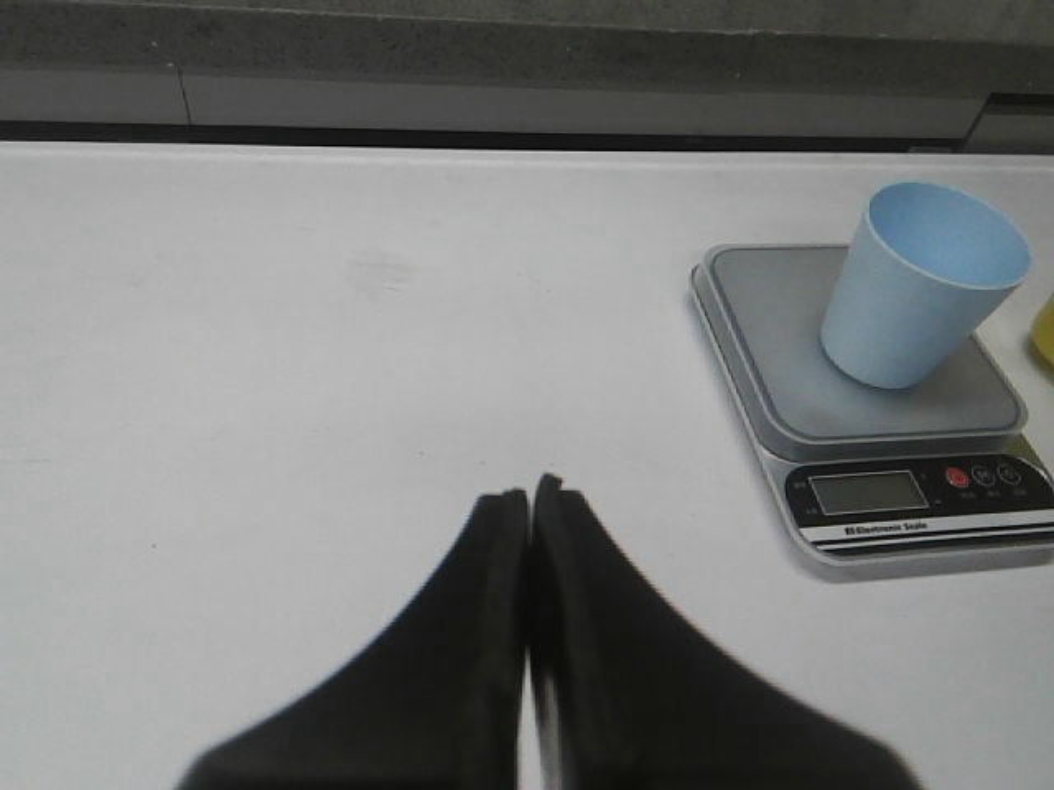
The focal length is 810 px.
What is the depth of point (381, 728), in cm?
6.3
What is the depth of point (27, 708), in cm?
30.4
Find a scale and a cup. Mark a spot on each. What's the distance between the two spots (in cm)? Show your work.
Scale: at (928, 468), depth ≈ 40.3 cm
Cup: at (909, 311), depth ≈ 36.6 cm
Offset across the image ≈ 8.0 cm
Depth offset = 40.3 - 36.6 = 3.7 cm
Distance = sqrt(offset across the image^2 + depth offset^2) = sqrt(8.0^2 + 3.7^2) = 8.8 cm
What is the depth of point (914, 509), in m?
0.386
